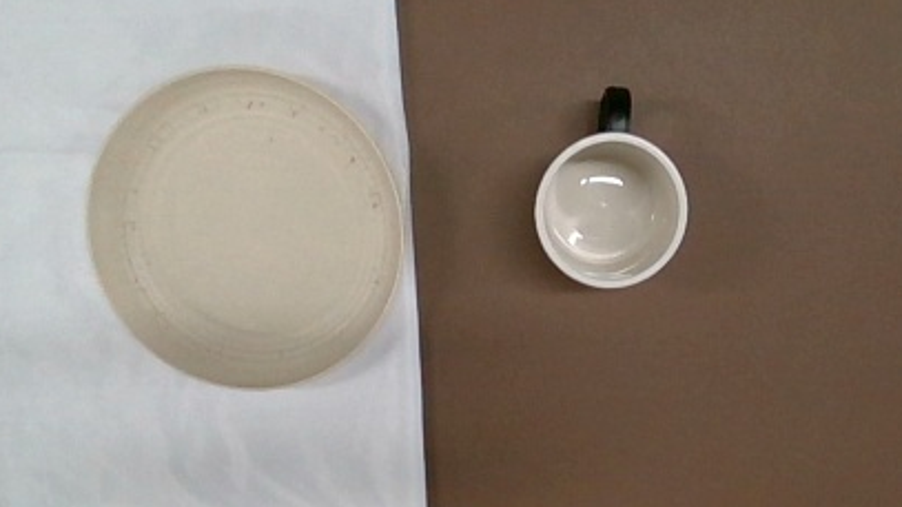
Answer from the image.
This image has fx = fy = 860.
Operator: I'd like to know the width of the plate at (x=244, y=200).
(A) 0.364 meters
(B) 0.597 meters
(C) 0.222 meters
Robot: C
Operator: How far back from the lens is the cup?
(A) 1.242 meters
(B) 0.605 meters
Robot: B
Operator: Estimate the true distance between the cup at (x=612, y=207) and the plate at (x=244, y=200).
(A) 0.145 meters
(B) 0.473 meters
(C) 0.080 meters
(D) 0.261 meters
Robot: D
